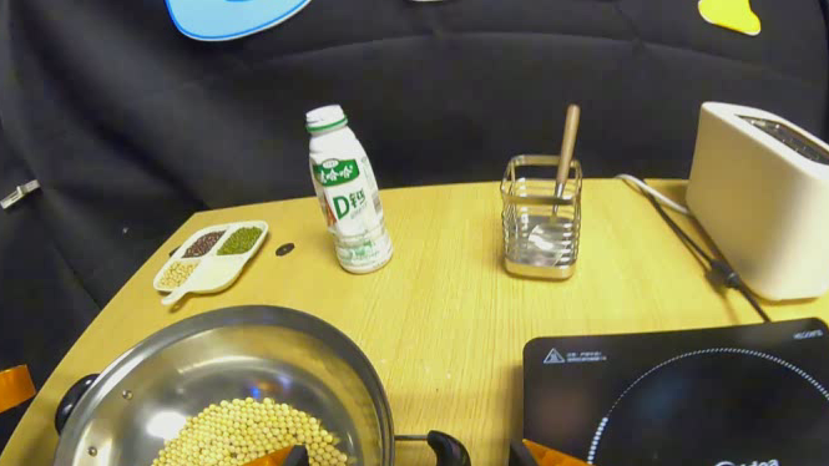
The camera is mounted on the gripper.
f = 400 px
Comparing the table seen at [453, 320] and the black induction cooktop, the more distant object is the table.
The white bottle is roughly 66 millimetres across.
In this image, the depth of the stick is roughly 392 millimetres.
The distance between the lens and the pot is 335 millimetres.
The camera depth at the white bottle is 405 millimetres.
